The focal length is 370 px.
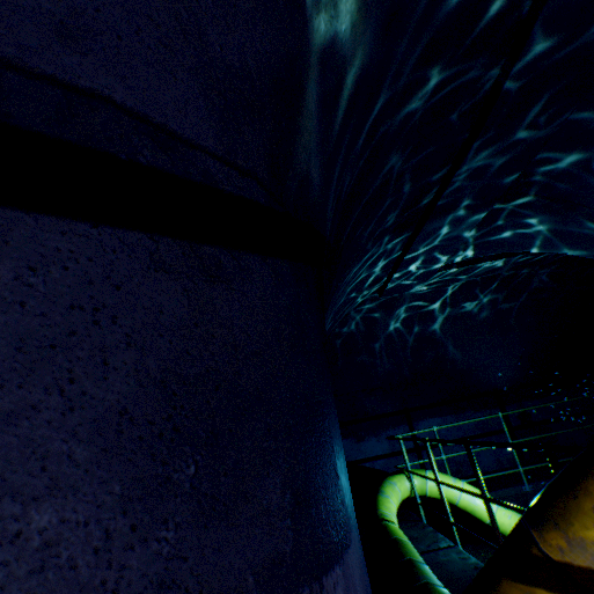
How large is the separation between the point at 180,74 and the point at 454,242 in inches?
213

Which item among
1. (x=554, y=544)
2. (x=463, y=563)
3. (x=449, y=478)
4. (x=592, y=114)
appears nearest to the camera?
(x=554, y=544)

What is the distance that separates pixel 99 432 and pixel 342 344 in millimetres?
7848

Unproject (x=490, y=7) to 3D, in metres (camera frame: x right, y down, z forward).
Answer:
(1.14, -1.71, 2.36)

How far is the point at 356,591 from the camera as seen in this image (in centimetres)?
89

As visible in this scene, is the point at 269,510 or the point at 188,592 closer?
the point at 188,592

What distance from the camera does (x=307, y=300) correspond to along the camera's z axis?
111 centimetres

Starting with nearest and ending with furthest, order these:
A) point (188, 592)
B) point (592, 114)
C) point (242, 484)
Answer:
1. point (188, 592)
2. point (242, 484)
3. point (592, 114)

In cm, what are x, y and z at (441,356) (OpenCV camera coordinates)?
(326, 137, 855)

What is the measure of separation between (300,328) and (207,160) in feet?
1.57

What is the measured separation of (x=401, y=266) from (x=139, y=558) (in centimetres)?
586

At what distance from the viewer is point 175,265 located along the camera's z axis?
0.67 m

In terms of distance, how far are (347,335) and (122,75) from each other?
301 inches

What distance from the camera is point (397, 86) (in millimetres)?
2205

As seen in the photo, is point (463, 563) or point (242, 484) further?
point (463, 563)

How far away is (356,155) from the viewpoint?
6.92 ft

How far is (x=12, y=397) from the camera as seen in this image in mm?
443

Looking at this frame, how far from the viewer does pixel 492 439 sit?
322 inches

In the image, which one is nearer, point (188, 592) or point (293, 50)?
point (188, 592)

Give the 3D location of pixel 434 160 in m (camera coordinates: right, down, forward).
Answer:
(1.30, -1.29, 3.69)

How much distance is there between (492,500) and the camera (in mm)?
3345

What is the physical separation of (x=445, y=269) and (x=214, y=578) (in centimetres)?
672

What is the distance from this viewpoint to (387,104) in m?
2.23
